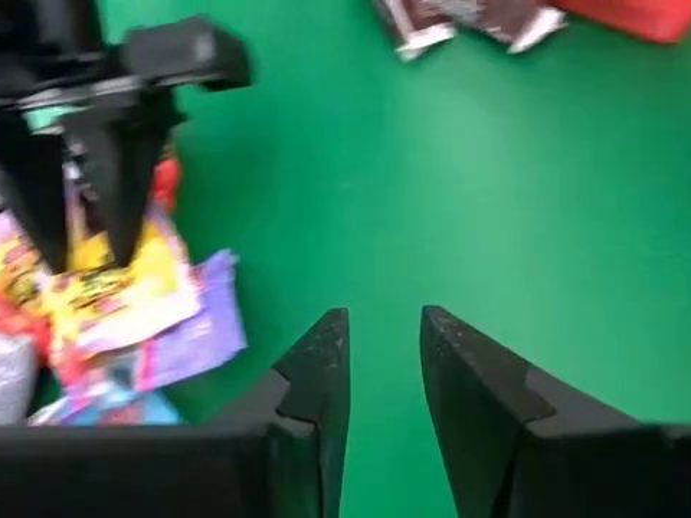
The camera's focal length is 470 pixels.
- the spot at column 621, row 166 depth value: 0.208m.
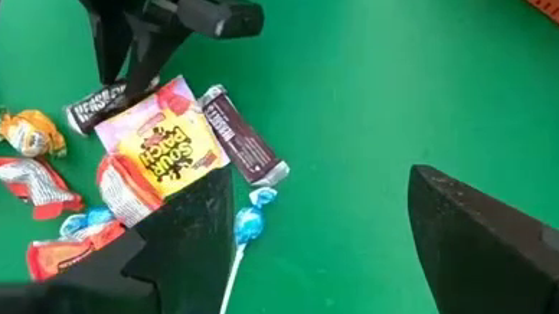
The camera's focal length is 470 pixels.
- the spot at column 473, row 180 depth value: 0.337m.
